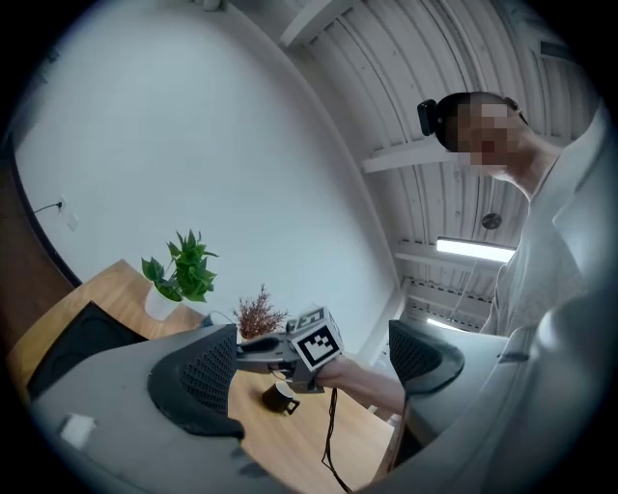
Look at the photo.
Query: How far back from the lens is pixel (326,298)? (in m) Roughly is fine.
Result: 1.62m
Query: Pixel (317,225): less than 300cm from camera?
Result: yes
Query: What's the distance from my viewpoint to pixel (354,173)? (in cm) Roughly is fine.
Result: 154cm
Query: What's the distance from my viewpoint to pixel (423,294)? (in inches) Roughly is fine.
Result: 108in
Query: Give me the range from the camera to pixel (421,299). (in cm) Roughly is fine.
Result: 273cm
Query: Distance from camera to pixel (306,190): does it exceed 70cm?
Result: yes
